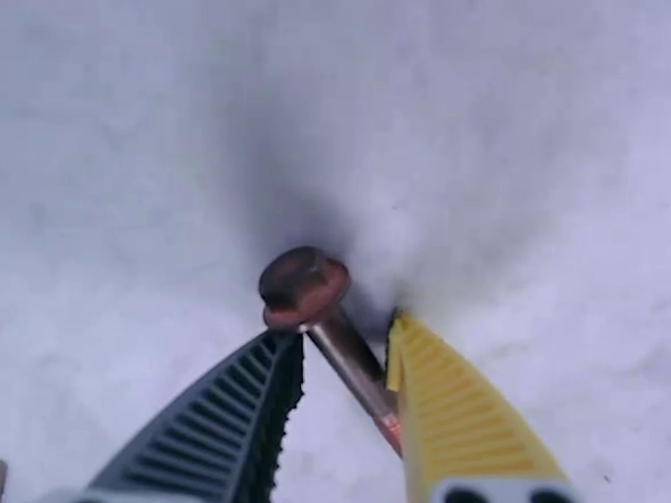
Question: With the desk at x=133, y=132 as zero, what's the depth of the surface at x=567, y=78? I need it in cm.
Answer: -2.1 cm

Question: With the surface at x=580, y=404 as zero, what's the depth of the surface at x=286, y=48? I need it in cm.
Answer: -2.5 cm

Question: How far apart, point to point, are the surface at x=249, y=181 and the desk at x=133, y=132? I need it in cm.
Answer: 2.7 cm

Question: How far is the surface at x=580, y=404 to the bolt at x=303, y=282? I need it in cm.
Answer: 7.2 cm

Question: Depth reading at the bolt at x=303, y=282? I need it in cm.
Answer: 10.5 cm

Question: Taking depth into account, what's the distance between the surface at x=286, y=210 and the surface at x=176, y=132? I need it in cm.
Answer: 2.8 cm

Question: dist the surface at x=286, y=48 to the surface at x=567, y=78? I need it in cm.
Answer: 5.0 cm

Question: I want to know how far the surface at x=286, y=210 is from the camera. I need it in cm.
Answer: 11.1 cm

